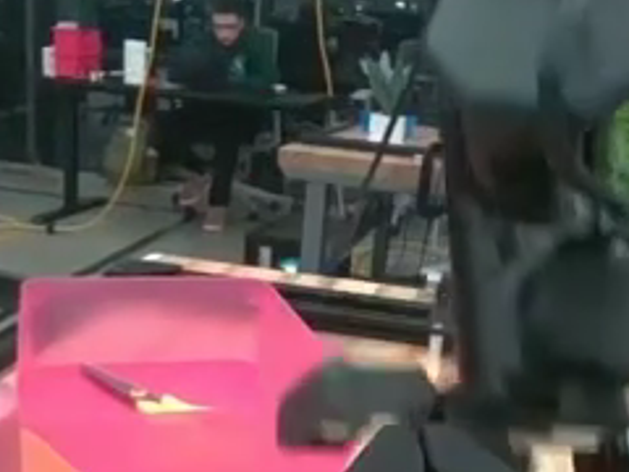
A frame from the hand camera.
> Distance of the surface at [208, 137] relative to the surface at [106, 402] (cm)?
350.4
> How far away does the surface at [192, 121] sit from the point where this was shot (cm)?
403.8
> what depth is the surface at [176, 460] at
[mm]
442
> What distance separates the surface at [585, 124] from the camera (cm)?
24.8
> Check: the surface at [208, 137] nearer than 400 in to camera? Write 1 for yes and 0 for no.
1
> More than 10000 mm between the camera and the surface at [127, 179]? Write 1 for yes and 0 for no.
0
